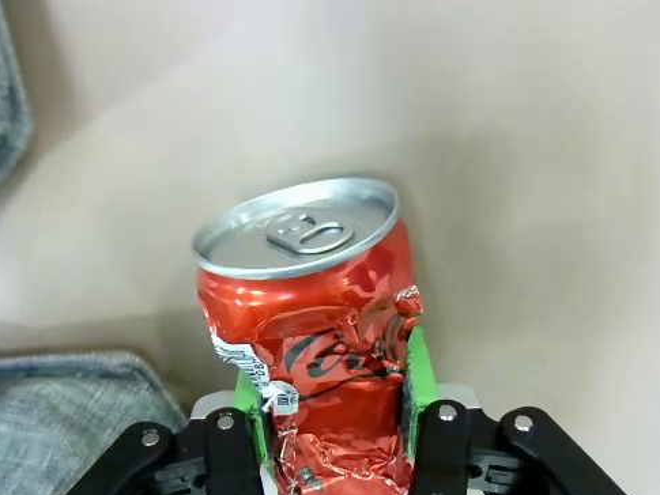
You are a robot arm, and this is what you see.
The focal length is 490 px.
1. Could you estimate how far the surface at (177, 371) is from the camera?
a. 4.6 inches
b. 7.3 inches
b
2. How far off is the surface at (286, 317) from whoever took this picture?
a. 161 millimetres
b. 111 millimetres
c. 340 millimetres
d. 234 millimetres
b
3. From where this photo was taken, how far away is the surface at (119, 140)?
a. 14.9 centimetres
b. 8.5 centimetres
a
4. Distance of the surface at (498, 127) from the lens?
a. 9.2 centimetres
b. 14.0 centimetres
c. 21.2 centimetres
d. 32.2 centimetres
b
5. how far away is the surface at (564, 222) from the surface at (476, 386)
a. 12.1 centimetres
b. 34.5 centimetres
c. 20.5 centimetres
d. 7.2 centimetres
d
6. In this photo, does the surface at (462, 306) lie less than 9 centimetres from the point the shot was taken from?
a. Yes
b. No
b
